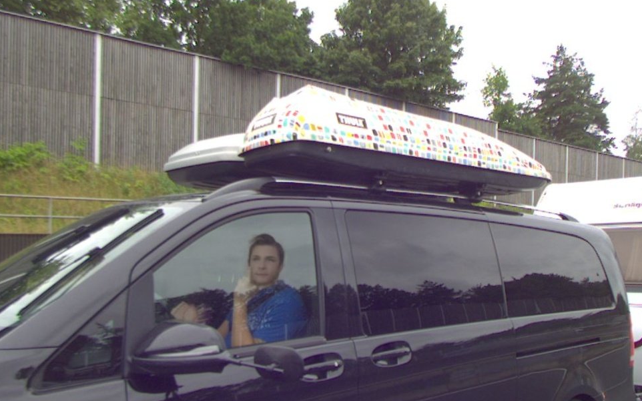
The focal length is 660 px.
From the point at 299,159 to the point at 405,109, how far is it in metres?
0.77

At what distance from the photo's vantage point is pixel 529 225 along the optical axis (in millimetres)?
4103

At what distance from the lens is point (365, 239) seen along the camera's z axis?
137 inches

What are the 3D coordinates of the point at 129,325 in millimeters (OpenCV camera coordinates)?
(-857, 537, 2938)

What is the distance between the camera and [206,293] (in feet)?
9.20

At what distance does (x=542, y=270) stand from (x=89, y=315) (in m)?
2.55

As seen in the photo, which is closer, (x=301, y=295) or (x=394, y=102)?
(x=301, y=295)

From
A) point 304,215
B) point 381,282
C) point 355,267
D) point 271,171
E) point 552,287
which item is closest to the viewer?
point 355,267

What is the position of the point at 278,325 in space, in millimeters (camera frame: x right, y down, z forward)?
(-263, 739, 4019)

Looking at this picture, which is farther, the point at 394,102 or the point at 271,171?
the point at 271,171

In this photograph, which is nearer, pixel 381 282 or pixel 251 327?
pixel 381 282

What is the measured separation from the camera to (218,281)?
2.86 meters

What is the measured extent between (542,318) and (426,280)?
93 cm

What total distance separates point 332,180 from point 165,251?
1.09 m

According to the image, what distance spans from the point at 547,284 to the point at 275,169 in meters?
1.77

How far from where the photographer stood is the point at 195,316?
2.72 meters

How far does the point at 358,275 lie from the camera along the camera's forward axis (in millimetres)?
3399

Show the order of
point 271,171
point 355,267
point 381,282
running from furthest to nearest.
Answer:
point 271,171
point 381,282
point 355,267

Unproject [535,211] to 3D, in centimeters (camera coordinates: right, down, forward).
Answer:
(136, 7, 419)

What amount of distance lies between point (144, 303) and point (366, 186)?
4.05ft

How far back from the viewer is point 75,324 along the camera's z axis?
10.3 ft

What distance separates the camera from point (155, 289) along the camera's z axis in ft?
9.97

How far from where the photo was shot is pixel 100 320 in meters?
3.06
